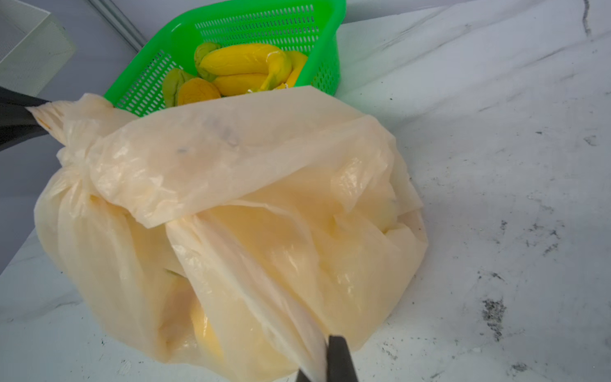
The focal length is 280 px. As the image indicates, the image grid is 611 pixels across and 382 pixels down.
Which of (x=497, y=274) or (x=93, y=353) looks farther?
(x=93, y=353)

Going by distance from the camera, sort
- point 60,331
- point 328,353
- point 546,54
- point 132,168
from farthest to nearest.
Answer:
point 60,331, point 546,54, point 132,168, point 328,353

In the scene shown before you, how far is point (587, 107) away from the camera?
24.2 centimetres

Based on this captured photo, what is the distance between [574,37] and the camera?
0.279 metres

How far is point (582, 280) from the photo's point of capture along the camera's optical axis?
188 mm

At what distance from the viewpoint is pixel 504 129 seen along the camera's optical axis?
0.265 meters

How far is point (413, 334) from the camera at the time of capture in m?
0.218

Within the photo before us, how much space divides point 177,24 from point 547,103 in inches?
21.75

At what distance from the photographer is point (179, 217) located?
0.104 metres

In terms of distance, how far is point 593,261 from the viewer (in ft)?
0.625

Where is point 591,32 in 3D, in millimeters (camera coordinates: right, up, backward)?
(305, 158, -275)

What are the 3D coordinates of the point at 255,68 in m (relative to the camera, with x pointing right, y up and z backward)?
(-0.069, 0.162, -0.401)

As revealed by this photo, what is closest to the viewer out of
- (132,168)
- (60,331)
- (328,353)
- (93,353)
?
(328,353)

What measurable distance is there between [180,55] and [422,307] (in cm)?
54.5

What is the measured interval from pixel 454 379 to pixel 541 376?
0.181 feet

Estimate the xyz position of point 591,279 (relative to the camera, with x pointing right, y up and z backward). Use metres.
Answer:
(0.209, -0.061, -0.186)

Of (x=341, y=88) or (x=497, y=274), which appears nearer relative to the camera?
(x=497, y=274)

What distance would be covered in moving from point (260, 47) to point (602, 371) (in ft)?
1.447

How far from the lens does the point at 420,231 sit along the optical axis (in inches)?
9.59

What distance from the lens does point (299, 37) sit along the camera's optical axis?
40.6 centimetres

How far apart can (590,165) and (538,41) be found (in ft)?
0.519

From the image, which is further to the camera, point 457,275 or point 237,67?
point 237,67

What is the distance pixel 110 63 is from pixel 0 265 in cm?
44.8
